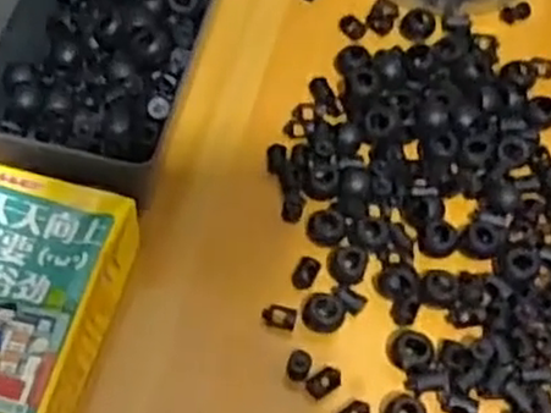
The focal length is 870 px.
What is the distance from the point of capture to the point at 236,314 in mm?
384

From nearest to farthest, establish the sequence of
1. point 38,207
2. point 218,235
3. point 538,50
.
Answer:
point 38,207 → point 218,235 → point 538,50

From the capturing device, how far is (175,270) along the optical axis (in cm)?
39.3

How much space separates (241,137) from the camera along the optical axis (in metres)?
0.434

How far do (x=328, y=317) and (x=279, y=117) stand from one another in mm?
112

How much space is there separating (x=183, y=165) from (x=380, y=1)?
151 millimetres

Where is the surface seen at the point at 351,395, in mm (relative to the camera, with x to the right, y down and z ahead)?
(31, 79, 367)

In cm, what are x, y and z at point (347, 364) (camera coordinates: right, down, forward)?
(3.0, 6.7, 37.5)

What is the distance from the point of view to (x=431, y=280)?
0.390 metres

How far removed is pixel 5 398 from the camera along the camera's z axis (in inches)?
12.14

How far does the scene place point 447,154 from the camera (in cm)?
42.8

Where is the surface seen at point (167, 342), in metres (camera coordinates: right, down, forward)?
(-0.047, 0.059, 0.375)

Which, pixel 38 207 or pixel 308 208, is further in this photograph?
pixel 308 208

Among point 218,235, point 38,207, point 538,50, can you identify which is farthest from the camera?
point 538,50

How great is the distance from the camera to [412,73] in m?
0.445

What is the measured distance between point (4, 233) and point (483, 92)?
24.3cm

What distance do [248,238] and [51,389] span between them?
0.126m

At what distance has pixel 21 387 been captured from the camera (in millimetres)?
309

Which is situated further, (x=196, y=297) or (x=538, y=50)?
(x=538, y=50)

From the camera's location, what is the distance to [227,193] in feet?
1.366

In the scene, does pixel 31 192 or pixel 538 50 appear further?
pixel 538 50

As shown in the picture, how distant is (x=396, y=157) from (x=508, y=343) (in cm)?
10.1

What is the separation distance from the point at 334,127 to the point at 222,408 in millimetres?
151
